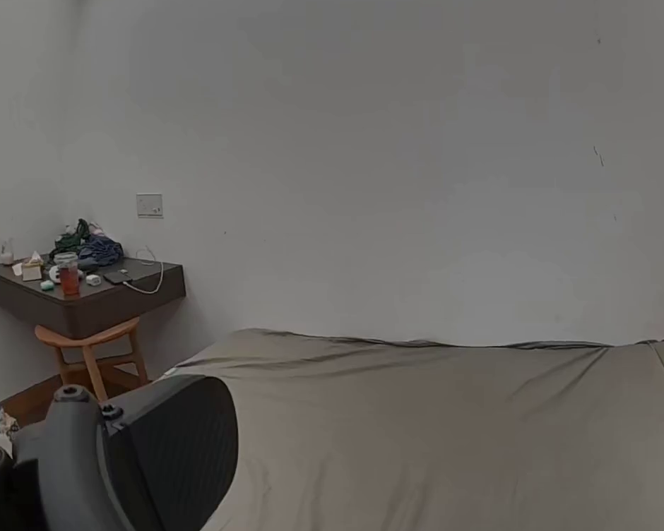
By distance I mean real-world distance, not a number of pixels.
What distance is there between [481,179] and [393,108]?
1.235 feet

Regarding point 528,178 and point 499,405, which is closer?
point 499,405

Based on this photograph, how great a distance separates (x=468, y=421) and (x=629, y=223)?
811 millimetres

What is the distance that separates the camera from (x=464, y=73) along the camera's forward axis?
1127mm

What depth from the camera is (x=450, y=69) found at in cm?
114.2

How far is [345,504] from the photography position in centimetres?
70.4

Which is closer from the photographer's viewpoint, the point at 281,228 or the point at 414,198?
the point at 414,198

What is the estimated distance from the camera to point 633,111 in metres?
0.940

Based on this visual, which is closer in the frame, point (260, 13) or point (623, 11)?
point (623, 11)

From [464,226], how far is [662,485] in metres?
0.943

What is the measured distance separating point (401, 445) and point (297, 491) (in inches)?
10.17

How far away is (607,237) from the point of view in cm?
106.9

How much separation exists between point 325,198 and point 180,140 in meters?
0.715

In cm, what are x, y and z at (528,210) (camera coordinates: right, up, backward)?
(61.5, 16.4, -114.9)

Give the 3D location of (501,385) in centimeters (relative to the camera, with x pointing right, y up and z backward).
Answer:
(45.3, -35.7, -104.4)

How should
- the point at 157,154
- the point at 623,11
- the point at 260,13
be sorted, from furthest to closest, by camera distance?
the point at 157,154
the point at 260,13
the point at 623,11

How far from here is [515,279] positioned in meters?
1.216

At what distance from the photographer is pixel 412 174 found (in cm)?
126.7

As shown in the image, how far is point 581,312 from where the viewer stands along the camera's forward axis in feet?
3.794

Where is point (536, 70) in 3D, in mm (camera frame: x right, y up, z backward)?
(620, 614, -1035)

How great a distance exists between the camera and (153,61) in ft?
5.253

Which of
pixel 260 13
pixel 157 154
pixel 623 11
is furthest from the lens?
pixel 157 154

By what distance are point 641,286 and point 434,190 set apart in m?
0.786
